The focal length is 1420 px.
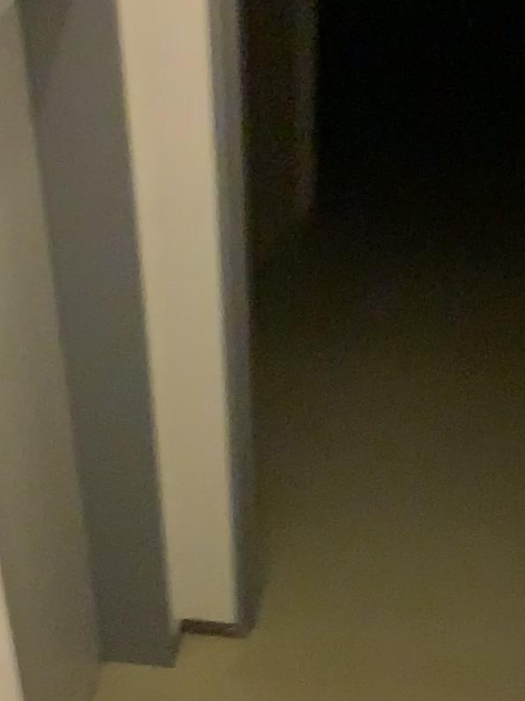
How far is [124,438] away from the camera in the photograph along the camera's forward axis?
349cm

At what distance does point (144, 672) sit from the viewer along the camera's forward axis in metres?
3.85

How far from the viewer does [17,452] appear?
3.04 m

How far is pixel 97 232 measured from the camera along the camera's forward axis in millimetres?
3182

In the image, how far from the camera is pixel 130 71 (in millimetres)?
3048

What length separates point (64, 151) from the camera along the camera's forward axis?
121 inches

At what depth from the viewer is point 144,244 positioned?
3229 mm
